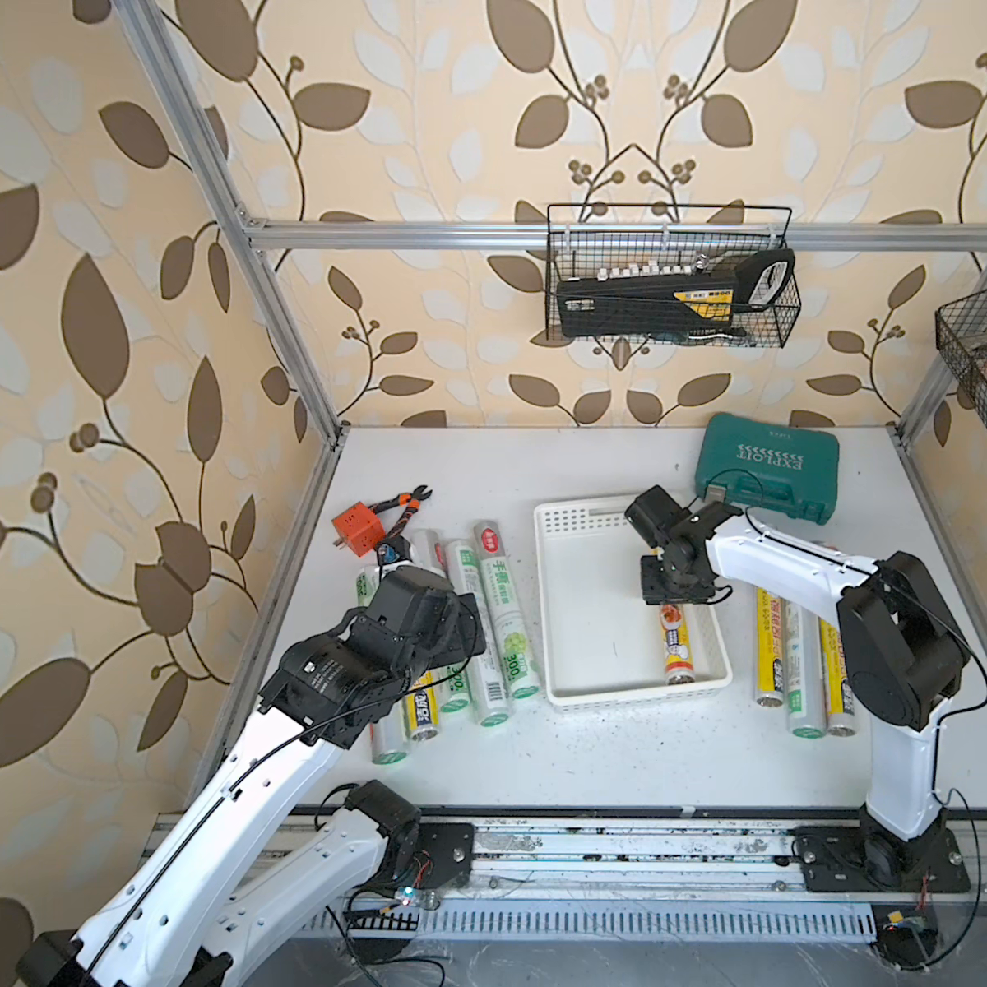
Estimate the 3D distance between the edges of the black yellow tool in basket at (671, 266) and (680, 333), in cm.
9.3
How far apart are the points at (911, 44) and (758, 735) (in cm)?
92.3
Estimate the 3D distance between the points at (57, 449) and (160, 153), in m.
0.43
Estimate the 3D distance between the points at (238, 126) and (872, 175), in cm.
89.7
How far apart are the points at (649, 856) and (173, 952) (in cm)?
53.6
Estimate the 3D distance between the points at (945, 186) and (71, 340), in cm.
114.3
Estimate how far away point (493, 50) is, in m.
0.77
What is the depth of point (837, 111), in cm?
81.2
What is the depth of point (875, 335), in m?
1.09
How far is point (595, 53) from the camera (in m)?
0.76
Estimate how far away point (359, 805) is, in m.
0.66
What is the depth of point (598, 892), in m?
0.73
